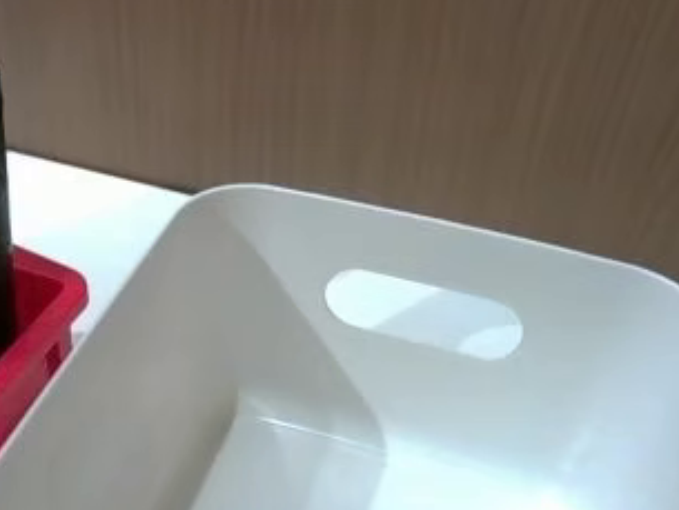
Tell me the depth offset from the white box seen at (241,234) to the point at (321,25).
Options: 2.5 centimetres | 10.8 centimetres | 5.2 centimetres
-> 10.8 centimetres
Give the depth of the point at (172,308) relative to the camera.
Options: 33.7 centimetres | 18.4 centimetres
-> 33.7 centimetres
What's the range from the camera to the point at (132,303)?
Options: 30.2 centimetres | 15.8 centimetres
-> 30.2 centimetres
